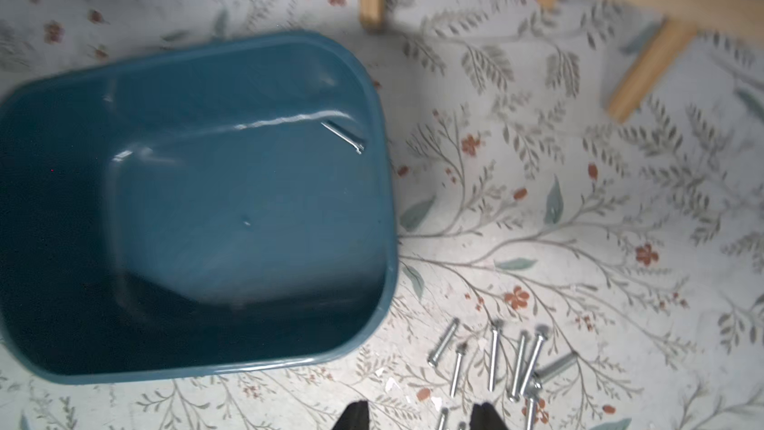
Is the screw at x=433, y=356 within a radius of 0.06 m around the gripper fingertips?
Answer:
no
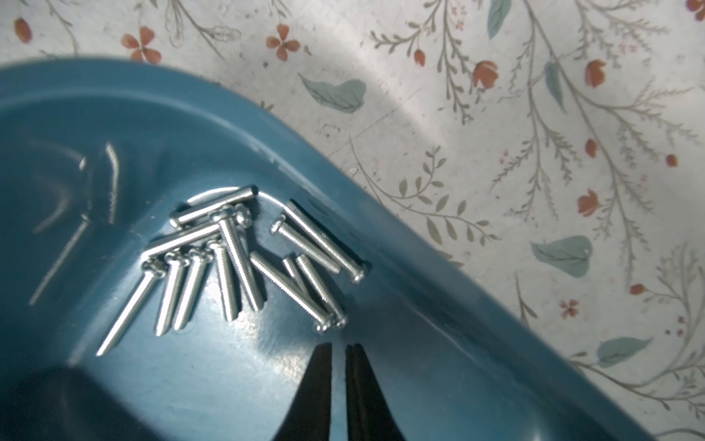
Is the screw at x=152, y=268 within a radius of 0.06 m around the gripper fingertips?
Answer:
no
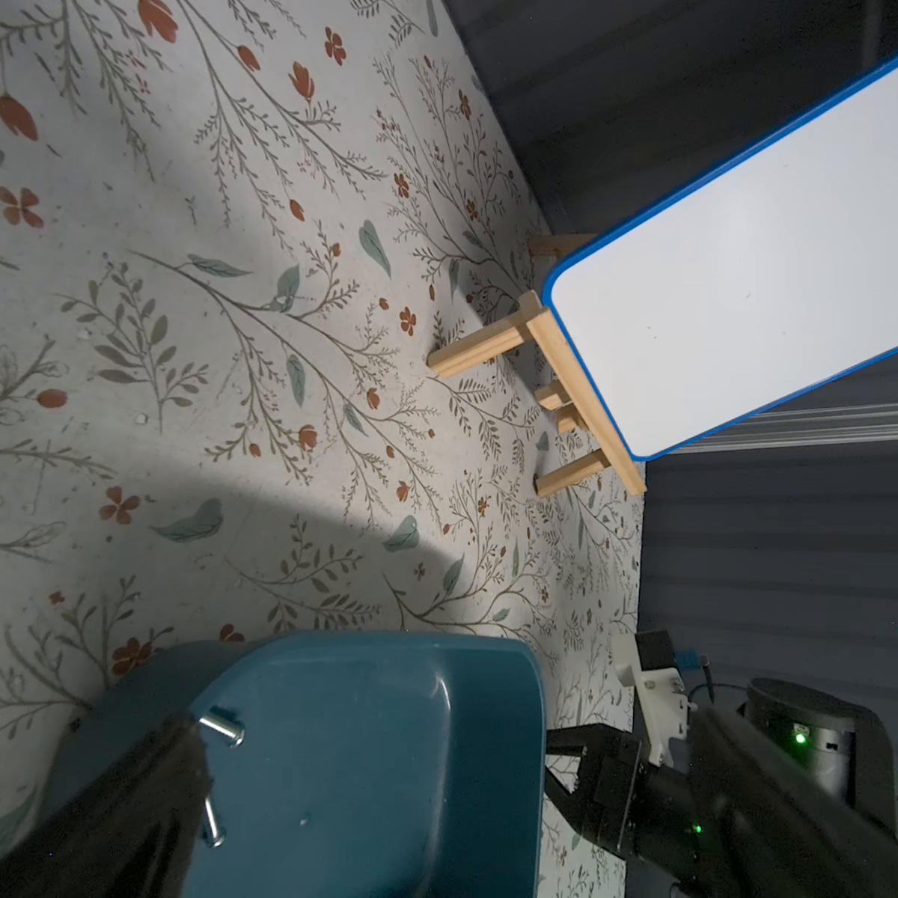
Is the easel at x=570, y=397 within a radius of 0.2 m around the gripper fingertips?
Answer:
no
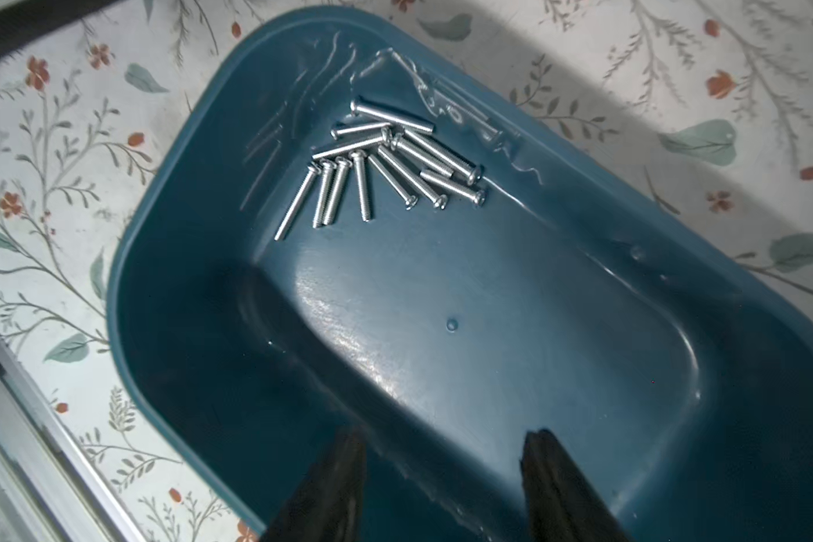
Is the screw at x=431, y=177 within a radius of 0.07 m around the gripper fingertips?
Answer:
no
